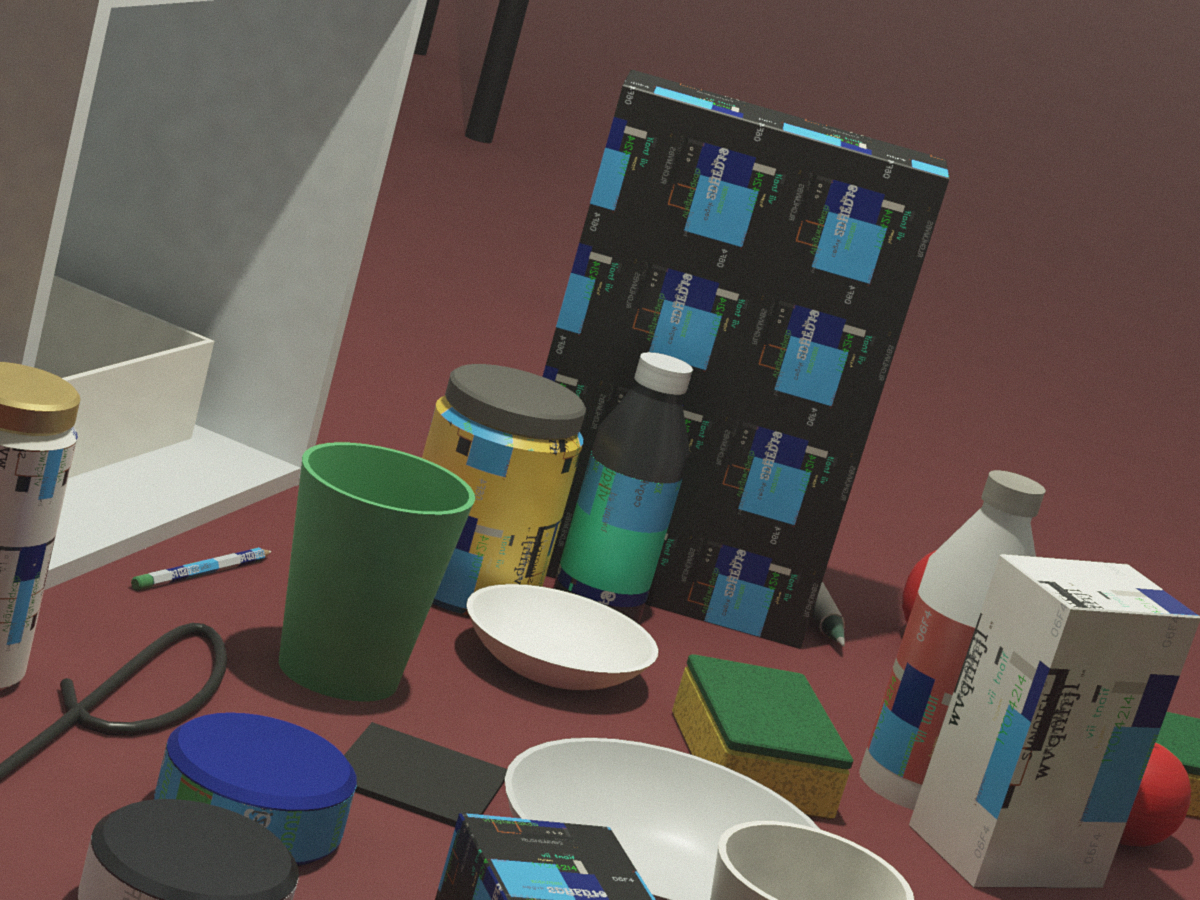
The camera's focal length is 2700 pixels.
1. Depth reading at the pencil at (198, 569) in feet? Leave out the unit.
4.7
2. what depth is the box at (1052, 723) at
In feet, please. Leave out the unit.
4.3
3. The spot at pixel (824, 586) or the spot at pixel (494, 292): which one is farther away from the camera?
spot at pixel (494, 292)
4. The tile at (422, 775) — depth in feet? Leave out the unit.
4.2
